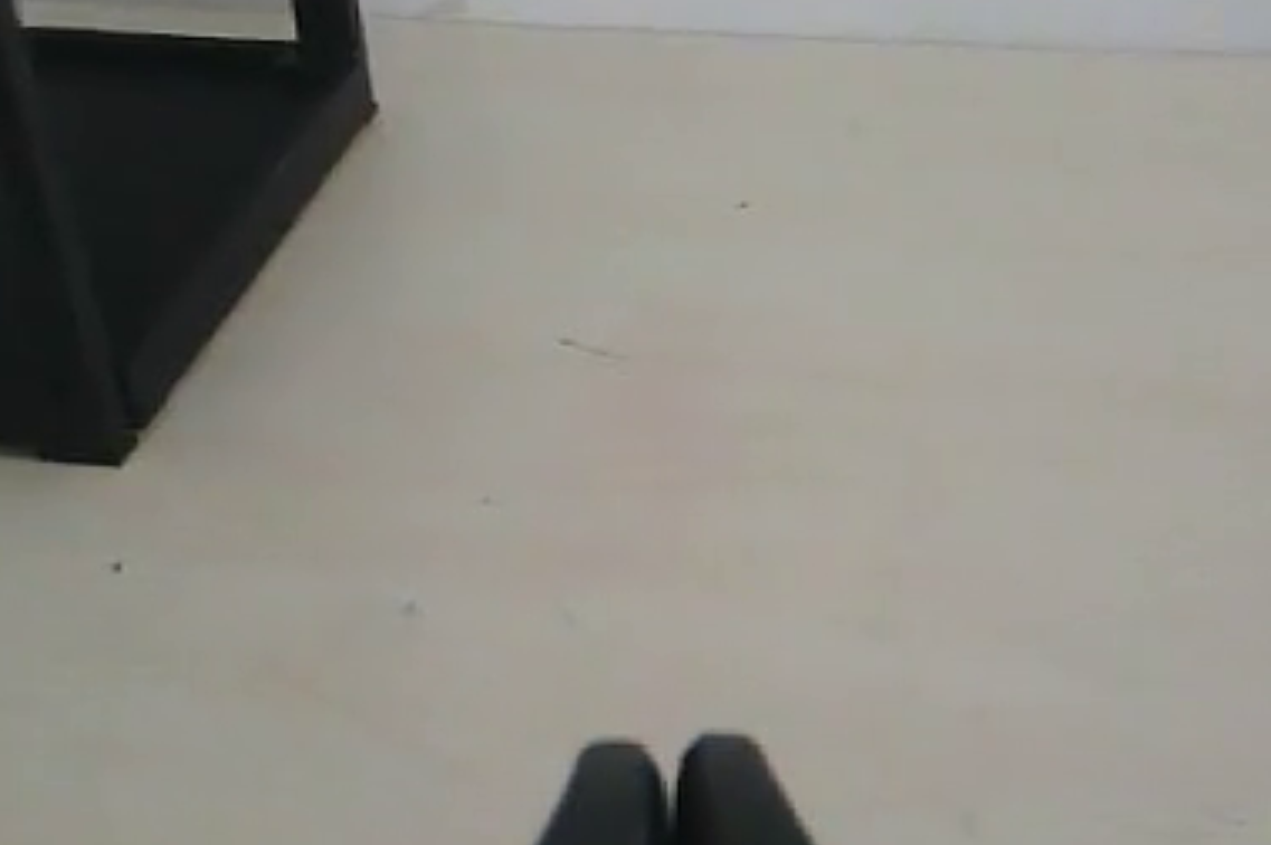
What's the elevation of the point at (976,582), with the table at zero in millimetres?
0

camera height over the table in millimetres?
269

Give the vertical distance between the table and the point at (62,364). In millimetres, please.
31

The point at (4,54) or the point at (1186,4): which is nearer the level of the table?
point at (1186,4)

